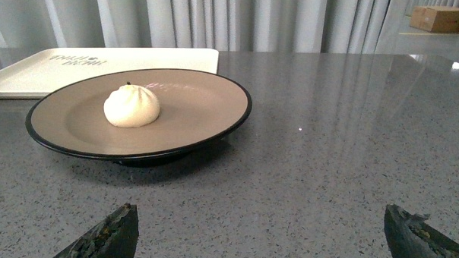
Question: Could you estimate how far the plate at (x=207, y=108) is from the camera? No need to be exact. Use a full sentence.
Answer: The plate at (x=207, y=108) sits 36 cm from the camera.

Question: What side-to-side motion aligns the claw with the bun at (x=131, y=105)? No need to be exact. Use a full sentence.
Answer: To be in line with the bun at (x=131, y=105), the fingertips should slide 11 cm left.

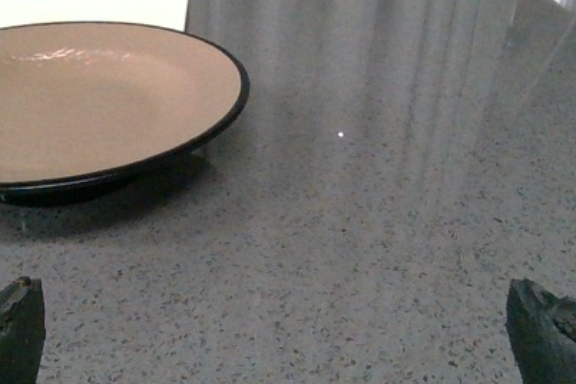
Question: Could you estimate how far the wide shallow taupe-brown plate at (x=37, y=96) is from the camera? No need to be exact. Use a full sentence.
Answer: The wide shallow taupe-brown plate at (x=37, y=96) sits 37 cm from the camera.

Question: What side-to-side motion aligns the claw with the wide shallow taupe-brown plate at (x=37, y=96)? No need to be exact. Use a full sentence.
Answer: To be in line with the wide shallow taupe-brown plate at (x=37, y=96), the fingertips should slide 13 cm left.

